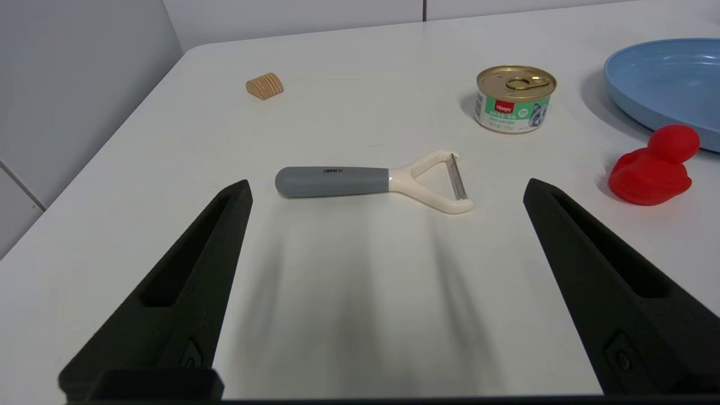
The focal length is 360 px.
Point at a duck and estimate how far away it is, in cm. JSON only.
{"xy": [653, 169], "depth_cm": 23.3}
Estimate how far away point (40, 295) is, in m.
0.229
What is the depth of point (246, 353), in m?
0.191
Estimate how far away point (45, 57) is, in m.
0.312
